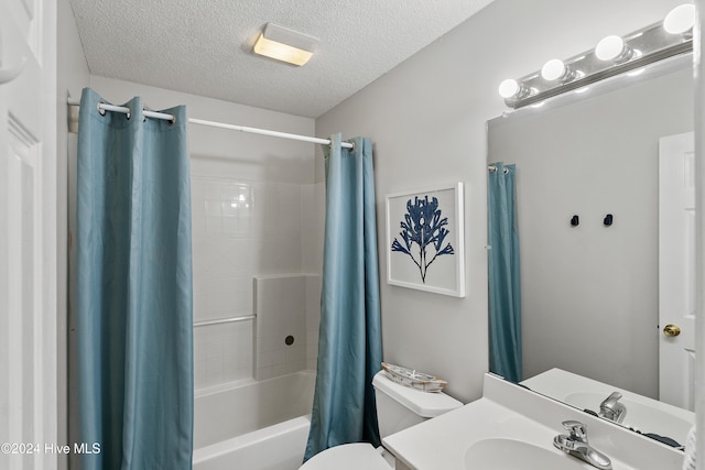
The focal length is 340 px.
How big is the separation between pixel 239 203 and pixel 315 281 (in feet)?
2.66

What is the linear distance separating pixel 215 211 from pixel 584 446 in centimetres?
221

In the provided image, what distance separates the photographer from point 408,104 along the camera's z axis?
1.75 m

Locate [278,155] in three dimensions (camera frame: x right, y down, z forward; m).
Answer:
(-0.56, -0.60, 2.57)

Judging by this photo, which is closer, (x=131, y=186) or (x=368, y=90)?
(x=131, y=186)

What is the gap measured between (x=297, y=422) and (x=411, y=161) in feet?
5.01

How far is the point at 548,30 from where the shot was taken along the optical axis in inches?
46.0

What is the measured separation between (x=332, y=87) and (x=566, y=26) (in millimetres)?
1308

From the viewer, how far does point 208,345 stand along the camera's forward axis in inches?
89.3

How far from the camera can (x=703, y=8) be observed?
256mm

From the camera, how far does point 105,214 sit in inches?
57.6

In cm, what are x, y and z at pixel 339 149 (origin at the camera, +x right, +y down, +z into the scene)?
(-7, -47, 188)

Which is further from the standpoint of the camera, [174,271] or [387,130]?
[387,130]

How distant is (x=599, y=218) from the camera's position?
3.43ft

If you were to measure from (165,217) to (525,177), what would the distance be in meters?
1.54

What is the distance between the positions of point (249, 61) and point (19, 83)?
152 centimetres

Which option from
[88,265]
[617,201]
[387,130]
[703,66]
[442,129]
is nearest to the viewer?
[703,66]

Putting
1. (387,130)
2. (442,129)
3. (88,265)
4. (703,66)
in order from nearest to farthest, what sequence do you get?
(703,66) → (88,265) → (442,129) → (387,130)

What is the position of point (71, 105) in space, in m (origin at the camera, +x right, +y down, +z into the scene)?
(-1.16, -0.53, 1.40)

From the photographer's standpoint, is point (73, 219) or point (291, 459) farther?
point (291, 459)

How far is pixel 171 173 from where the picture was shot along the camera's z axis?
1.58 meters

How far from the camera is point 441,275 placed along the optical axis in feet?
5.07

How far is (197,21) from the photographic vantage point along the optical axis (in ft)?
4.77
